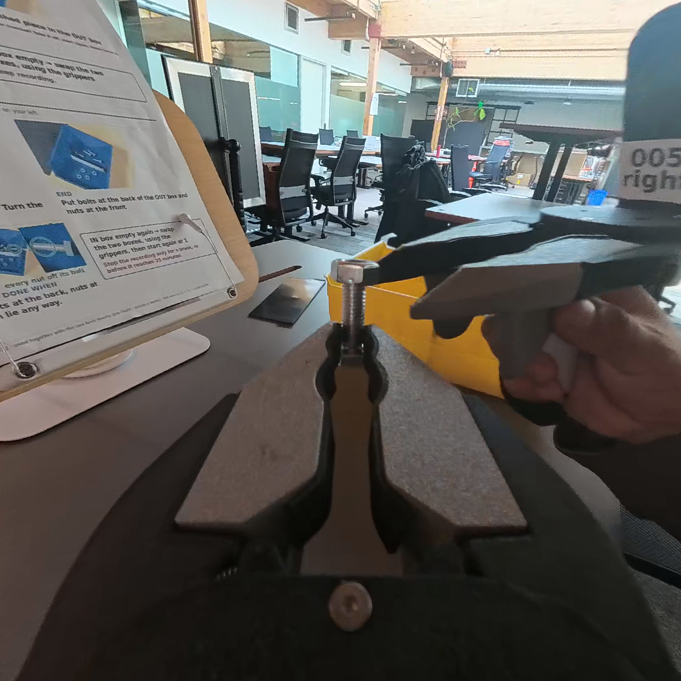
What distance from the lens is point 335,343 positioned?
12.5 cm

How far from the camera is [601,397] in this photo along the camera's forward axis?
0.597ft

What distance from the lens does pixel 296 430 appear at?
0.274ft

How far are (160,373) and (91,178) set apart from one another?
19.8 centimetres

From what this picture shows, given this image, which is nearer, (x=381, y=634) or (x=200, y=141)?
(x=381, y=634)

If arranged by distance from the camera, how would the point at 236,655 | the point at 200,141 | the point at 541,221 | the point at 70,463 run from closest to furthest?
the point at 236,655, the point at 541,221, the point at 70,463, the point at 200,141

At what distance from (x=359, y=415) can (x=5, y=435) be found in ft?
1.027

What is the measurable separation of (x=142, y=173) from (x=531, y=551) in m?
0.428

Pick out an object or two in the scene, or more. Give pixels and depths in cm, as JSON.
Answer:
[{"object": "wooden stand", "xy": [207, 166], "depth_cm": 42.9}, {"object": "yellow bin", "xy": [392, 303], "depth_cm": 40.0}, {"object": "hex nut", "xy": [348, 271], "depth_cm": 13.2}, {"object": "dark table", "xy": [70, 463], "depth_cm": 29.4}, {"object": "silver bolt", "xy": [349, 303], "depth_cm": 13.6}]

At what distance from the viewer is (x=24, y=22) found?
0.317 metres

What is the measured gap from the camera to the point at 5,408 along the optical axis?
1.120 ft

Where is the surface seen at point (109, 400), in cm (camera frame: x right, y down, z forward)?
(-23.3, 6.3, 36.4)

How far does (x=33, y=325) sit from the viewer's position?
0.879 ft

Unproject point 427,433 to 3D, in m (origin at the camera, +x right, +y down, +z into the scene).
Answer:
(0.021, 0.022, 0.081)

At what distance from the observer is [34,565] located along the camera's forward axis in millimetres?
223

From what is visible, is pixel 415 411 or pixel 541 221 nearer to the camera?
pixel 415 411

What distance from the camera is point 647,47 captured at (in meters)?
0.157

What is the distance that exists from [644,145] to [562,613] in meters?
0.219
